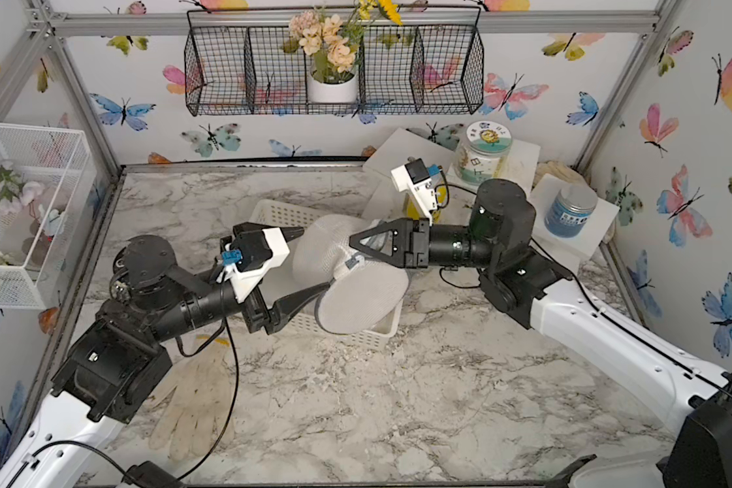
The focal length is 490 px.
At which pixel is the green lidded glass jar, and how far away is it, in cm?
(487, 141), 83.6 cm
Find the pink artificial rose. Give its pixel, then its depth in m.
(6, 191), 0.756 m
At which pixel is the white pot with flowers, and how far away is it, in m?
(328, 42), 0.824 m
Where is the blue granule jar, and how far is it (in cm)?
(565, 216), 86.2 cm
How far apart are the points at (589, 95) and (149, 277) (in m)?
1.069
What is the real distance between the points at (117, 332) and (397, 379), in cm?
55.4
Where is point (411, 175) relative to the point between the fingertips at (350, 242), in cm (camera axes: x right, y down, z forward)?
8.0, -9.1, -0.9
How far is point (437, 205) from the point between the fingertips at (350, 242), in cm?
12.9
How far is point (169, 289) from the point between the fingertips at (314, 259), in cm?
18.2
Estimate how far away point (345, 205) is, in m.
1.169
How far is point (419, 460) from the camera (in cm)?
81.3
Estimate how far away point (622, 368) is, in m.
0.495
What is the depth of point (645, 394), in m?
0.475
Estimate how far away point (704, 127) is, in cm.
94.8
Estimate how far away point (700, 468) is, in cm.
42.4
